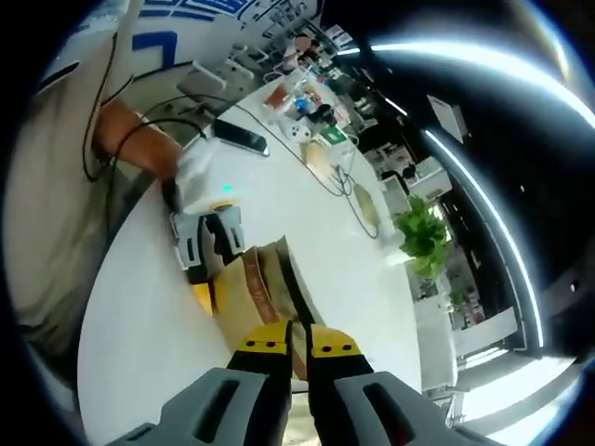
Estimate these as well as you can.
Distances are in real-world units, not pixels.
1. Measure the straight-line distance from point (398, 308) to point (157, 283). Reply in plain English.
~85.7 centimeters
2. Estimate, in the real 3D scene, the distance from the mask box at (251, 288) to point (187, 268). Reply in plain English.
10.5 centimeters
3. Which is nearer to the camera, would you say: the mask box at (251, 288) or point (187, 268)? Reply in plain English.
Pretty sure it's the mask box at (251, 288).
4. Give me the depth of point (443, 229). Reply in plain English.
About 68.1 centimeters from the camera.
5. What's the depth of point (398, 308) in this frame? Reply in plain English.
Roughly 74.8 centimeters.
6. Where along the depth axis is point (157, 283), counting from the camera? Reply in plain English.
Roughly 18.6 centimeters.
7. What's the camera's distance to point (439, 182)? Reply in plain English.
Close to 450.4 centimeters.
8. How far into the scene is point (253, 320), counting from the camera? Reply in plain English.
15.7 centimeters.
